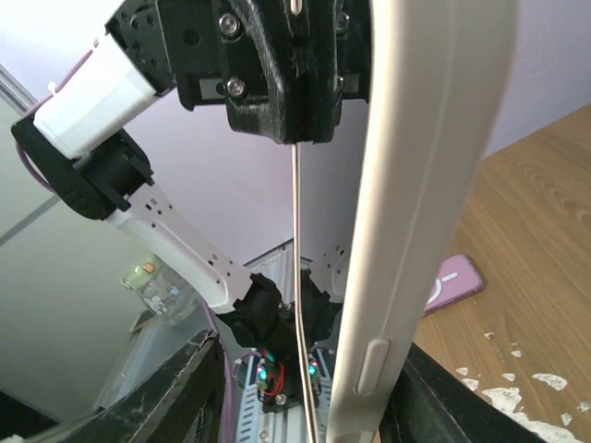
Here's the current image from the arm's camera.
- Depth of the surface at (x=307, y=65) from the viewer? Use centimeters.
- It's 8.4 cm away.
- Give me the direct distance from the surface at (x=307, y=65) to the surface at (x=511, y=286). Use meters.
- Roughly 0.458 m in a straight line.
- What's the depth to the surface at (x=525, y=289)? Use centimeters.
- Maybe 42.8 cm.
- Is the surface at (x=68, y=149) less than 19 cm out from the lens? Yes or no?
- No
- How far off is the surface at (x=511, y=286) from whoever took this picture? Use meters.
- Approximately 0.442 m.
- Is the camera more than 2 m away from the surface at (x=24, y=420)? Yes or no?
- No
